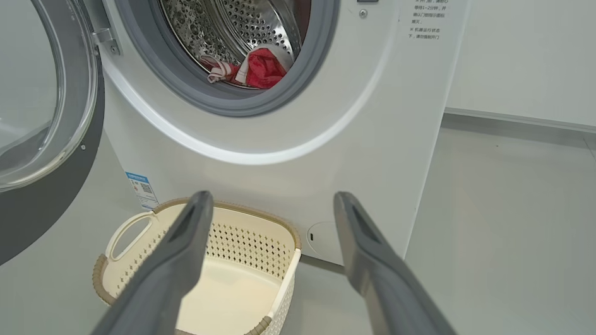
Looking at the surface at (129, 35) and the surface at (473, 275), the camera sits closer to the surface at (129, 35).
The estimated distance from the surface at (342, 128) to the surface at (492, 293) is 0.396 m.
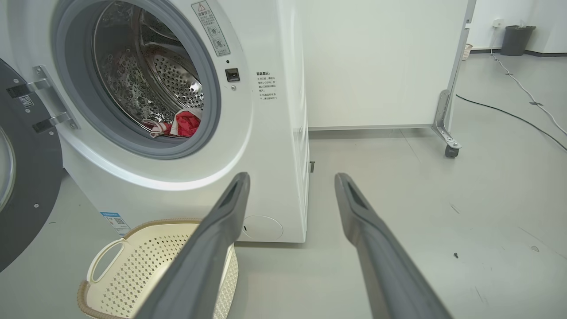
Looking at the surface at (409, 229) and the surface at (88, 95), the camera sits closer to the surface at (88, 95).
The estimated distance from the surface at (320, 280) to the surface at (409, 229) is 0.284 m.
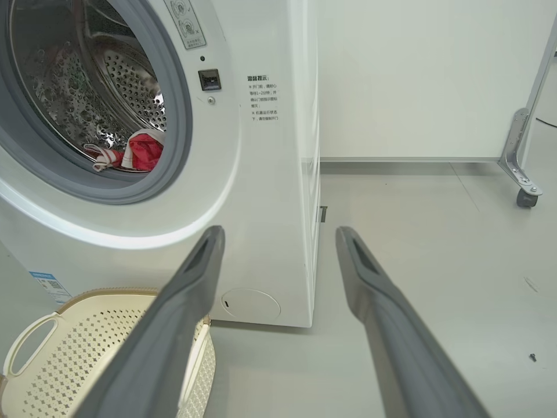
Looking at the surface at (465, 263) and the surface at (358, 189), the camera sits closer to the surface at (465, 263).
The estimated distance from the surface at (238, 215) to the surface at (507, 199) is 0.811 m.
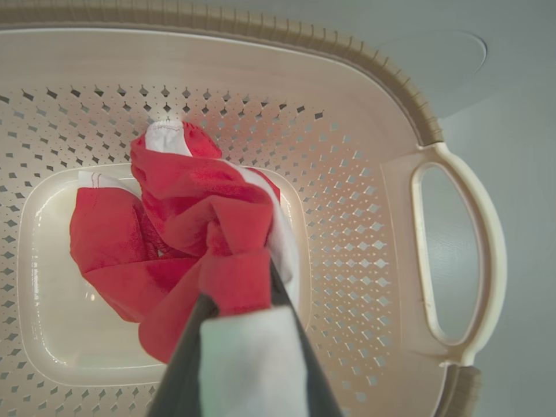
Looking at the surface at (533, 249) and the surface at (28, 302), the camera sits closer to the surface at (28, 302).
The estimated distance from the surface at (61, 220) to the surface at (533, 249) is 0.509 m.
